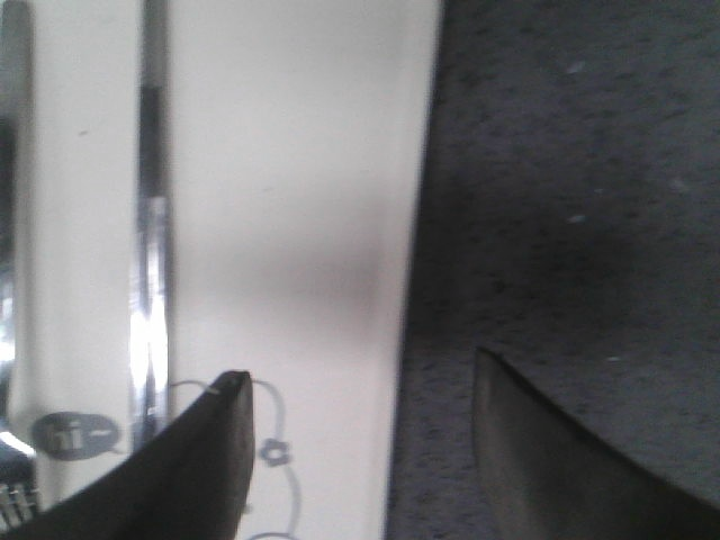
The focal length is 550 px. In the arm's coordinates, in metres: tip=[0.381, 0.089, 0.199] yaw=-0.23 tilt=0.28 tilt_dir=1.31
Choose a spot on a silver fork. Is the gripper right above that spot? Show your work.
Silver fork: pixel (18, 486)
Going straight down, the gripper lands at: (366, 328)
Error right in the image: about -0.120 m
Error up in the image: about -0.050 m
Image right, in the arm's axes = (cos(yaw), sin(yaw)) = (cos(-0.23), sin(-0.23)) = (0.974, -0.228)
Image up, in the arm's axes = (-sin(yaw), cos(yaw)) = (0.228, 0.974)
Move = error right * image right + error up * image up = -0.120 * (0.974, -0.228) + (-0.050) * (0.228, 0.974) = (-0.128, -0.021) m
Goal = tip + move = (0.381, 0.089) + (-0.128, -0.021) = (0.253, 0.068) m
Length of the move = sqrt((-0.128)^2 + (-0.021)^2) = 0.130 m
Lined up (within 0.02 m)? 0.130 >= 0.02, so no
